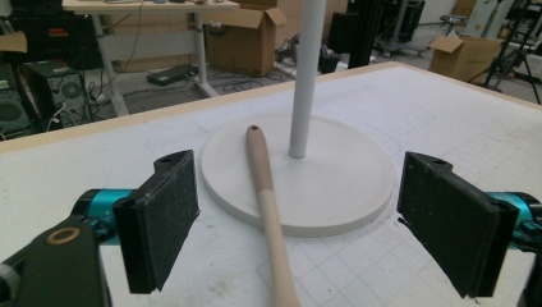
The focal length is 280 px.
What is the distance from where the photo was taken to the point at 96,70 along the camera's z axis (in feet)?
7.64

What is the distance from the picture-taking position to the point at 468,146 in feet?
1.21

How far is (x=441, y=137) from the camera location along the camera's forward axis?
0.39 meters

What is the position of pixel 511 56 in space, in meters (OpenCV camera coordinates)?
(2.352, -0.945, 2.692)

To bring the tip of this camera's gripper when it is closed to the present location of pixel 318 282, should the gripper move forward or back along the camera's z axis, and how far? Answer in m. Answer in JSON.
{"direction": "forward", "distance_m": 0.085}

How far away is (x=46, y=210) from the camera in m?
0.24

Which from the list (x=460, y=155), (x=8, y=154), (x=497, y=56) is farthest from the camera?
(x=497, y=56)

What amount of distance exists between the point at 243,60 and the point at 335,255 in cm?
231.3

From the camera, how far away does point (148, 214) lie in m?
0.07

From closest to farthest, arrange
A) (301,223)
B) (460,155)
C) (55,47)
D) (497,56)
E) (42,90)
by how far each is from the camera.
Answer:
(301,223) < (460,155) < (42,90) < (55,47) < (497,56)

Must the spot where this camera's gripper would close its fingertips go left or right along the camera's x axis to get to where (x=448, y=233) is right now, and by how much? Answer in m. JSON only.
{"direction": "right", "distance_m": 0.040}

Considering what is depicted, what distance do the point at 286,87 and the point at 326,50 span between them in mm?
2378

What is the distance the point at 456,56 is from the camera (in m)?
2.43

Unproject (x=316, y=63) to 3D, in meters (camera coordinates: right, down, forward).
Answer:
(0.041, -0.083, 0.254)

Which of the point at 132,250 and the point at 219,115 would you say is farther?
the point at 219,115

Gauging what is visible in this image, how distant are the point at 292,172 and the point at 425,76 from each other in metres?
0.50

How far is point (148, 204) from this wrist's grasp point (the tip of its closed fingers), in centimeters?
6.0

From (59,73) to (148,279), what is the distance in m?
1.63

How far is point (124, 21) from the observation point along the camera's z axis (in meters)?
2.02

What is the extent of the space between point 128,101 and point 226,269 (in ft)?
6.42

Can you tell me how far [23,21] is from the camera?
198.0cm

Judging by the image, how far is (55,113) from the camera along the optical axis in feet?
4.32

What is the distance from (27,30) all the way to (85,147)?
8.088ft

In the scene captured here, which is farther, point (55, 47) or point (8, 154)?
point (55, 47)

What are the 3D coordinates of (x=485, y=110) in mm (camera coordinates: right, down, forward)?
(368, -74, 474)

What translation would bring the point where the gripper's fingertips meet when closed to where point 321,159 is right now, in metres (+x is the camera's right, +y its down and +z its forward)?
(0.046, -0.001, 0.193)

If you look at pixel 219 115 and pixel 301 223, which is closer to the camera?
pixel 301 223
